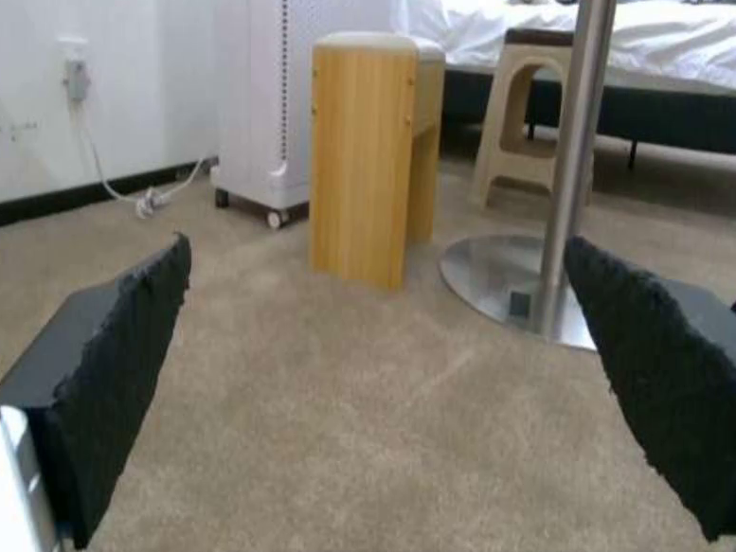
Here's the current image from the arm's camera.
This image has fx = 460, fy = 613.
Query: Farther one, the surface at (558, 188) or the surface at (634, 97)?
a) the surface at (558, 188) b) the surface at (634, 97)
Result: b)
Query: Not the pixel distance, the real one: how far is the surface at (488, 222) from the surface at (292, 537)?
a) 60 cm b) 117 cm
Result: b)
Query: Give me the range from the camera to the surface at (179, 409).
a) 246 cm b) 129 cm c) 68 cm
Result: c)
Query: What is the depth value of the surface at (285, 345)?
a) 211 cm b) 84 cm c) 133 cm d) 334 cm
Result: b)
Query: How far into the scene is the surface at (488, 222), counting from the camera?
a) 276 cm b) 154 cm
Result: b)
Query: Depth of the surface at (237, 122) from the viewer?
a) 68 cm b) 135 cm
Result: b)
